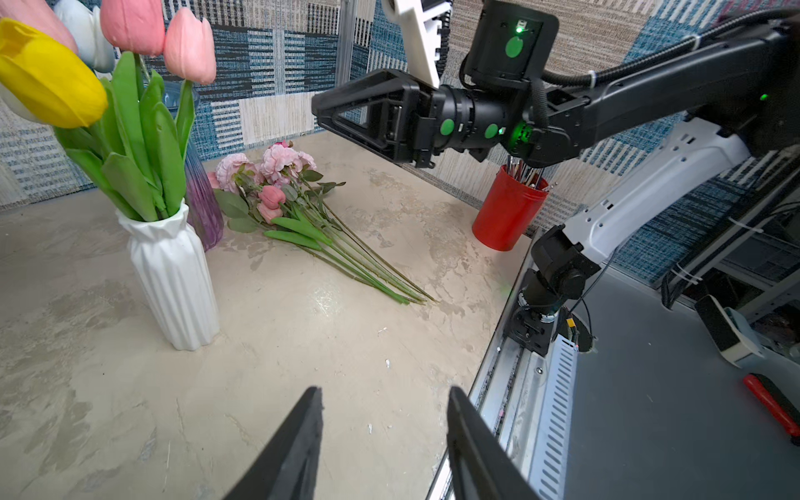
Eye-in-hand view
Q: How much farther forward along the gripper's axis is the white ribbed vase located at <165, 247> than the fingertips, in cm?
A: 16.4
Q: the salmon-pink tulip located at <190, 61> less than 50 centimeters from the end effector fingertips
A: Yes.
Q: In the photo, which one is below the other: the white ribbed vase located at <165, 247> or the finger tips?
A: The finger tips.
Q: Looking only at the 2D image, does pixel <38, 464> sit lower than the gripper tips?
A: Yes.
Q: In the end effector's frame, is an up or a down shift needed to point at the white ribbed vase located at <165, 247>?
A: down
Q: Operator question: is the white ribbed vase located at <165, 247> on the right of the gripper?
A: No.
